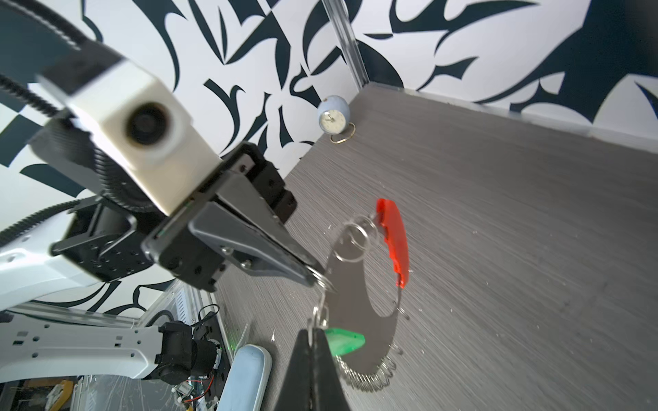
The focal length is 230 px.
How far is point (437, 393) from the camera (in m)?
0.309
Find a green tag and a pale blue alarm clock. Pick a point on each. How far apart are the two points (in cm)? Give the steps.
Green tag: at (337, 337), depth ≈ 10.5 cm
Pale blue alarm clock: at (334, 107), depth ≈ 57.7 cm
Difference across the image ≈ 29.4 cm
Depth difference = 57.7 − 10.5 = 47.2 cm
Straight-line distance = √(difference across the image² + depth difference²) = √(29.4² + 47.2²) = 55.6 cm
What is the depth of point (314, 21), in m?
0.603
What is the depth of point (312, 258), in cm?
12.5
